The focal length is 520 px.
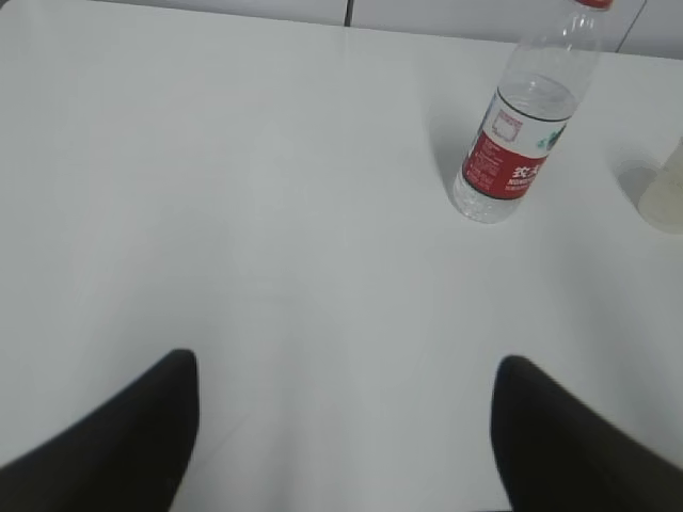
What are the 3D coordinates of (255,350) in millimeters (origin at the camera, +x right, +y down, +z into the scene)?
(-58, 76, 357)

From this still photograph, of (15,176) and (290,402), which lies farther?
(15,176)

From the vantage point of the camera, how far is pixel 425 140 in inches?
21.45

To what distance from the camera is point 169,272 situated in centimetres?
38.8

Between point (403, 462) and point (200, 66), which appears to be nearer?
point (403, 462)

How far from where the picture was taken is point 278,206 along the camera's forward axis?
449 millimetres

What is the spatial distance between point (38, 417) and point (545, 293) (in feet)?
1.201

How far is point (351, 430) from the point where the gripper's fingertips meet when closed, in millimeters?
227

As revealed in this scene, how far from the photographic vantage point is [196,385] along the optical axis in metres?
0.118

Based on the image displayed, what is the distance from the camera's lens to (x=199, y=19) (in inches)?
24.83

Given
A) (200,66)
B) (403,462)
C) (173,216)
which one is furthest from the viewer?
(200,66)

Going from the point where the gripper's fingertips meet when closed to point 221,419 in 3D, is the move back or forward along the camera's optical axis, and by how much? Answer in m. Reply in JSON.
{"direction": "forward", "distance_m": 0.203}

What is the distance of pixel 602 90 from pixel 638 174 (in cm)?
16.0

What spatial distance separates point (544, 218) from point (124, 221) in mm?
366

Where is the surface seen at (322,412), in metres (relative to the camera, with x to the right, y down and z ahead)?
(-0.012, 0.111, 0.335)

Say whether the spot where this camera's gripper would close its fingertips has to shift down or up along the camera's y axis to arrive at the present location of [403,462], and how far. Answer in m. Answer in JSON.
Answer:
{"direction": "down", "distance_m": 0.101}

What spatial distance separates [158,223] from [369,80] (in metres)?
0.307

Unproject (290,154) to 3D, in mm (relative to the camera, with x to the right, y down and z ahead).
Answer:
(-48, -80, 498)

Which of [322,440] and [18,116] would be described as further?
[18,116]

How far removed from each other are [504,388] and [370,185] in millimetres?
384

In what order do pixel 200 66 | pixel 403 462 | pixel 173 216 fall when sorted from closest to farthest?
pixel 403 462 → pixel 173 216 → pixel 200 66

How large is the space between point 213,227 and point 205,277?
0.166ft

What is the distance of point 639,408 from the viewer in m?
0.364

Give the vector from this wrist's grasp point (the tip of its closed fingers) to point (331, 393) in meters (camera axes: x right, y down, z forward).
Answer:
(-0.009, 0.066, 0.225)

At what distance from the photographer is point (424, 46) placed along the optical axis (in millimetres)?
672

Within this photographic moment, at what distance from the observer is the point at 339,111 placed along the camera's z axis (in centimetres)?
55.5

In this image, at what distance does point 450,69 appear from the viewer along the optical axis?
0.646 meters
